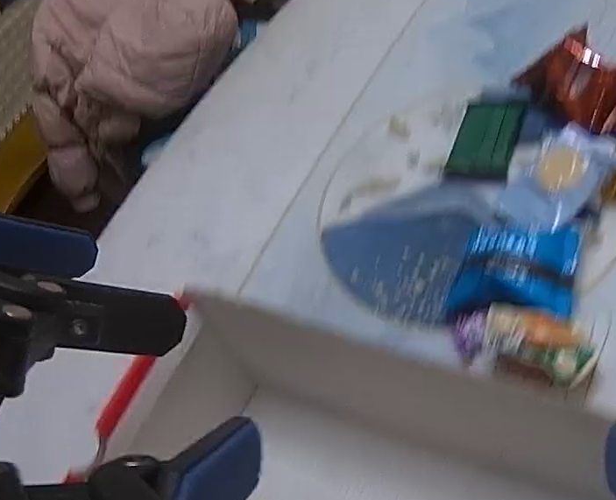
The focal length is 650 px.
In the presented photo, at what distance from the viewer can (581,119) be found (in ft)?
1.519

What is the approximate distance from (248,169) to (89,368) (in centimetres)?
22.6

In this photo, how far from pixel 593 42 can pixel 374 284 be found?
0.318 meters

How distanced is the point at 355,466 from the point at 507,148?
0.268m

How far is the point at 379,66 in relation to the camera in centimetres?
62.6

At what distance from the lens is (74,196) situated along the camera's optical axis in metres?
1.370

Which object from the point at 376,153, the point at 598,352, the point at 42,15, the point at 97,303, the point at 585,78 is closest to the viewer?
the point at 97,303

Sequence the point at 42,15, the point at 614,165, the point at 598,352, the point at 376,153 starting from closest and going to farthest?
the point at 598,352
the point at 614,165
the point at 376,153
the point at 42,15

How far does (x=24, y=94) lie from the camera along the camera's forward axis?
188.0 cm

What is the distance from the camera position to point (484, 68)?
571 mm

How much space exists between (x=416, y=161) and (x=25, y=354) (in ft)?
1.416

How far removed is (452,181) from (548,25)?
0.224 metres

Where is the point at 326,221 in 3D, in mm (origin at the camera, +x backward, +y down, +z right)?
(-520, -23, 14)

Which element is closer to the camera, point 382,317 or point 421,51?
point 382,317

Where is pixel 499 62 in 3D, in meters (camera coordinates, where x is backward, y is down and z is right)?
(-0.571, -0.176, 0.172)

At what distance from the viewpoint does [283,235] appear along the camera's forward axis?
527 millimetres

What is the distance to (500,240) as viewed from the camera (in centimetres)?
39.9

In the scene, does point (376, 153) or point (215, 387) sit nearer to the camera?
point (215, 387)

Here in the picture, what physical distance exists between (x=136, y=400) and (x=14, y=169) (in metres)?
1.806

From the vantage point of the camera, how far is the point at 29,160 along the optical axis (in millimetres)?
1946

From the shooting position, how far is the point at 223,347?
407 mm

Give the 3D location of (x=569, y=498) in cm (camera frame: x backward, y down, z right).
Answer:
(-31.6, 13.7, 13.8)

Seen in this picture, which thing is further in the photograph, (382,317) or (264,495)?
(382,317)
